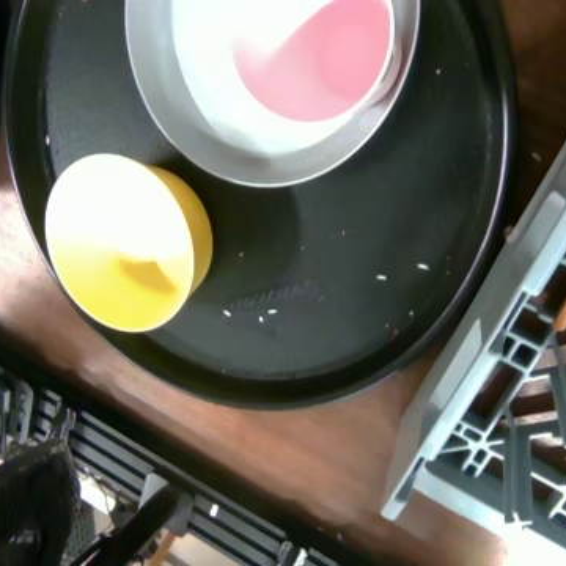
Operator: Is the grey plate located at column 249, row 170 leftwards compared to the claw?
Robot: Yes
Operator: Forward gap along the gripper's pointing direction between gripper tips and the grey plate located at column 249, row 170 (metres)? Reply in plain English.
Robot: Depth-wise, along the approach, the grey plate located at column 249, row 170 lies in front of the fingers by 0.260 metres.
